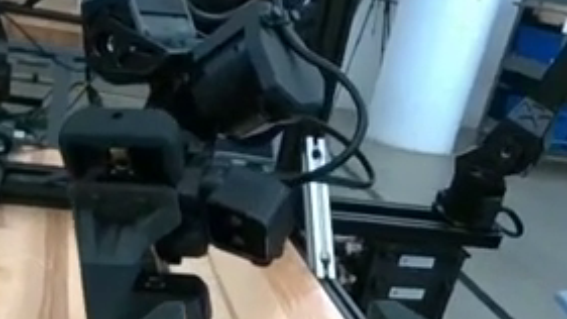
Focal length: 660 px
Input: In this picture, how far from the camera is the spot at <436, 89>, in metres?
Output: Looks like 4.396 metres.
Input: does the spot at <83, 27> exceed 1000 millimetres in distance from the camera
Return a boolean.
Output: False
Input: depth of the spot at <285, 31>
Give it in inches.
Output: 16.8 inches from the camera.
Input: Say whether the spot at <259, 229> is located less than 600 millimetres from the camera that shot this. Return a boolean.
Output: True
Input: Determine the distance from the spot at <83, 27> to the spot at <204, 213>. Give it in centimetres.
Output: Close to 16.0 centimetres.
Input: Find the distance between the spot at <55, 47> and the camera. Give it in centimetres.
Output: Somewhere near 189.5 centimetres.
